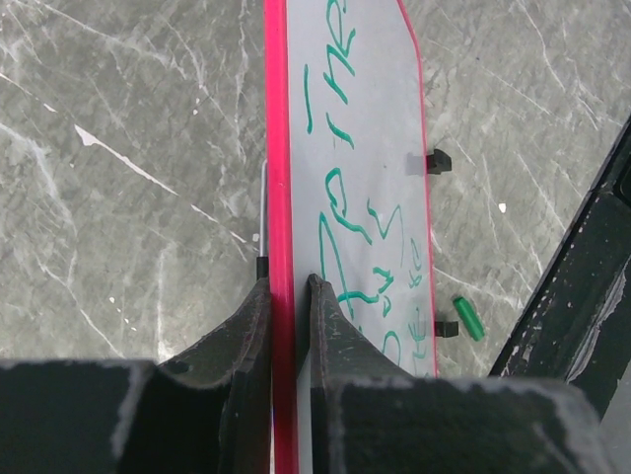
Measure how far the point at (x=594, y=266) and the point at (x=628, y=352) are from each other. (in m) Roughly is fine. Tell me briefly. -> As the crow flies, the point at (x=594, y=266) to the point at (x=628, y=352) is 0.09 m.
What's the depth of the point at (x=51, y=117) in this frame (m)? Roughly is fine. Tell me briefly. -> The distance between the lens and the point at (x=51, y=117) is 0.35 m.
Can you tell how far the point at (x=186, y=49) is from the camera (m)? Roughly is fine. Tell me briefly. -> Relative to the camera, the point at (x=186, y=49) sits at a depth of 0.37 m.
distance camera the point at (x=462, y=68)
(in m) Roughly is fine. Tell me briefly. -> Seen from the camera, the point at (x=462, y=68) lies at a depth of 0.43 m.
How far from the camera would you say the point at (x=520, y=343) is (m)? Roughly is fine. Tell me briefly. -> Measured from the camera, the point at (x=520, y=343) is 0.41 m away.
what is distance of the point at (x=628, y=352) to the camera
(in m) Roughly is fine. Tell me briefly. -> The point at (x=628, y=352) has a depth from the camera of 0.43 m.
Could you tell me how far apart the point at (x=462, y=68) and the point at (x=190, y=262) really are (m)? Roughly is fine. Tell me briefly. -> The distance from the point at (x=462, y=68) to the point at (x=190, y=262) is 0.32 m.
